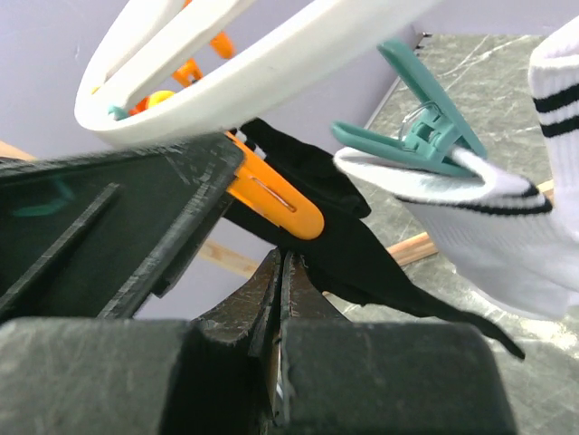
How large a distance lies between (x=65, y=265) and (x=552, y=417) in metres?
0.469

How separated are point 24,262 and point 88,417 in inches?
3.57

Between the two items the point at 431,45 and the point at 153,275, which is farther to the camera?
the point at 431,45

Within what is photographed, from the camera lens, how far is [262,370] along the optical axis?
0.071 meters

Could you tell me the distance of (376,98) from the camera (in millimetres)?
731

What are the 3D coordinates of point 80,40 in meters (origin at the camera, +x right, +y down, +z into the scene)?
(-0.268, -0.217, 0.437)

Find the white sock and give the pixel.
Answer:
[507,227]

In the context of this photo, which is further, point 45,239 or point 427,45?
point 427,45

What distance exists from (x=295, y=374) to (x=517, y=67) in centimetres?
67.8

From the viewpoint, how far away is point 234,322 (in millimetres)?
77

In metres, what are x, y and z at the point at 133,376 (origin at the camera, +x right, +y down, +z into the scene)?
(-0.014, 0.014, 0.031)

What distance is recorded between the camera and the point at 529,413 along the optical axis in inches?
14.95

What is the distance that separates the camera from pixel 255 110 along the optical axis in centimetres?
9.9

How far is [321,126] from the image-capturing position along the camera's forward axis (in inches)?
27.06

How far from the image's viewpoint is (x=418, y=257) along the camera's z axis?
0.526 metres

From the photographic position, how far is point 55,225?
3.95 inches

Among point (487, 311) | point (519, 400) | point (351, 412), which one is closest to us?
point (351, 412)

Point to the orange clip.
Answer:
(271, 195)

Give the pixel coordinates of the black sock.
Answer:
[308,168]

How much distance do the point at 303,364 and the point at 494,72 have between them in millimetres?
682
